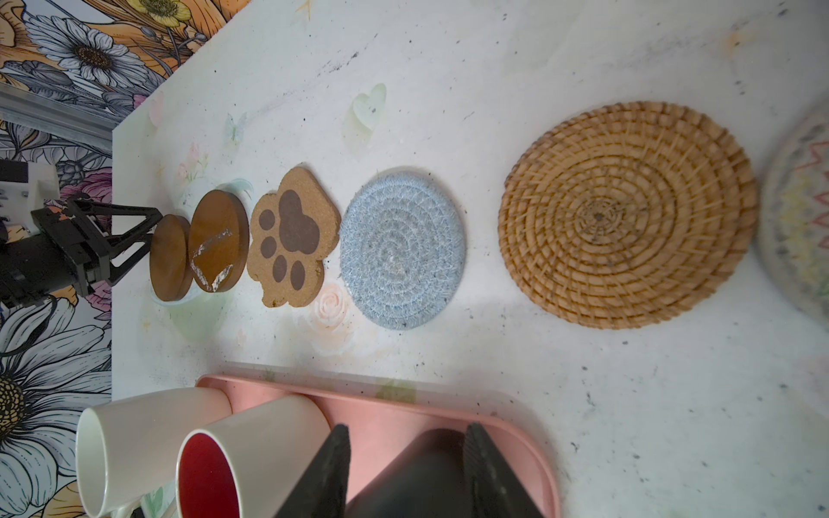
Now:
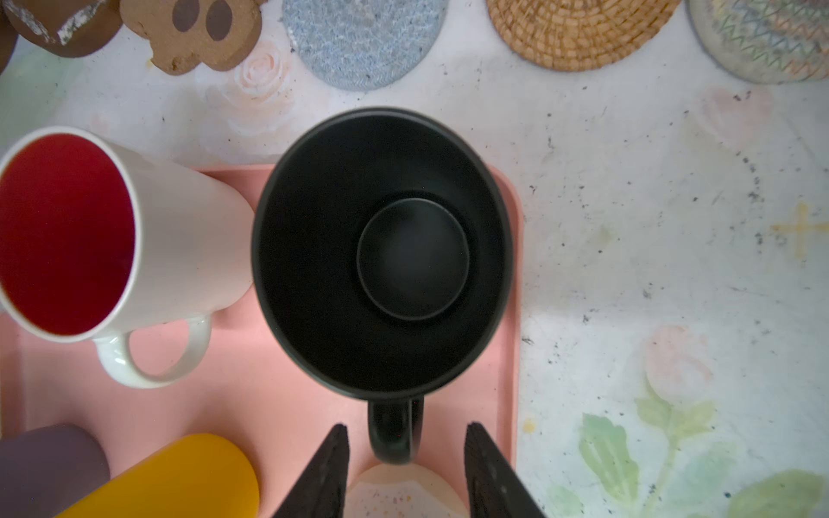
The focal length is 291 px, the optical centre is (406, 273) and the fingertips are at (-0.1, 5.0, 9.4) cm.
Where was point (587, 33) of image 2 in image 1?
[616, 293]
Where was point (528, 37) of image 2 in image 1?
[548, 293]
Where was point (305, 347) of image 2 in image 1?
out of view
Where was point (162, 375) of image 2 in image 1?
out of view
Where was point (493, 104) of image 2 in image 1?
[521, 350]
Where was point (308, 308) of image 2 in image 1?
out of view
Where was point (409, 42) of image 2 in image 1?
[435, 293]
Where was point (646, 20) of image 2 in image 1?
[692, 282]
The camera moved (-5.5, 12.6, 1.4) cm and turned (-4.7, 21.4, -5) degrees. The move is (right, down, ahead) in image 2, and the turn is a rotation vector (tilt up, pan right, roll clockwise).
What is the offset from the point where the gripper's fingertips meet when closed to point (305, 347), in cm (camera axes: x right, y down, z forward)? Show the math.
Match in image 1: out of view, so can't triangulate
Depth by eye ~ 9.6 cm
Right of the camera = (x - centre x) * depth / focal length = (305 - 406) * 9.6 / 291 = -3.3 cm
Down from the camera = (y - centre y) * depth / focal length = (347 - 273) * 9.6 / 291 = 2.4 cm
From the fingertips = (right, down, depth) - fingertips = (-3.3, 2.4, 9.6) - (-0.1, 5.0, 9.4) = (-3.2, -2.6, 0.2) cm
Would closing now pinch that exact spot? no
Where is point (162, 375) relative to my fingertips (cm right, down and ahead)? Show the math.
Match in image 1: out of view, so can't triangulate
Depth by eye ~ 15.7 cm
Right of the camera ~ -13.2 cm
Down from the camera ~ 5.1 cm
From the fingertips = (right, down, depth) - fingertips = (-13.2, 5.1, 15.7) - (-0.1, 5.0, 9.4) = (-13.1, 0.1, 6.3) cm
Would closing now pinch that exact spot? no
